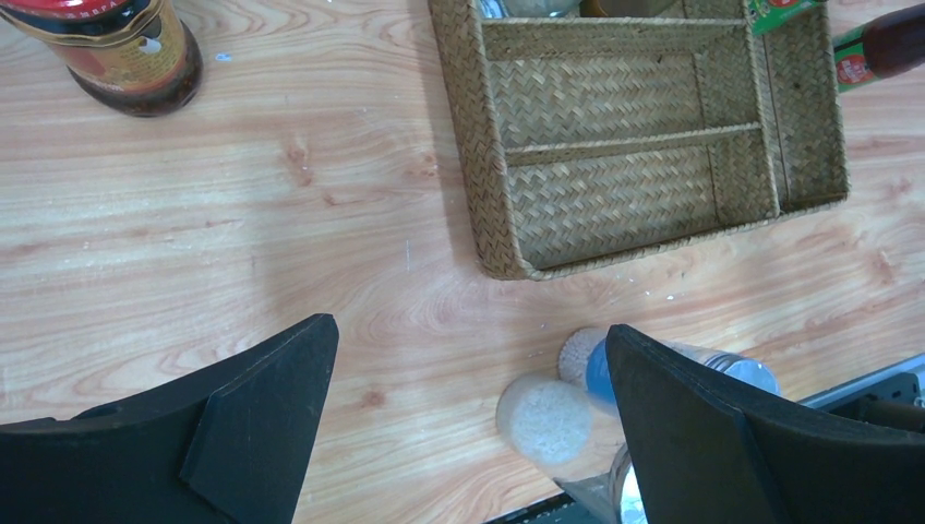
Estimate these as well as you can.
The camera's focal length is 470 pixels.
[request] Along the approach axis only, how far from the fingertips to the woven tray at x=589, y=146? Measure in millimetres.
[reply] 195 millimetres
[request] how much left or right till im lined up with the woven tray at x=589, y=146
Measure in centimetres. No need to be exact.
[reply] 8 centimetres to the right
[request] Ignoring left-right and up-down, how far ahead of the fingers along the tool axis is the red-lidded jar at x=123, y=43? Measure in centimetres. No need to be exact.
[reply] 11 centimetres
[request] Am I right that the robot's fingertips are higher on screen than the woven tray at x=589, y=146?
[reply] No
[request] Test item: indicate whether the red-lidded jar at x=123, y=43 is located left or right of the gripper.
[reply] Left
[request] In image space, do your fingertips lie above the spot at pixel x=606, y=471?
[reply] Yes
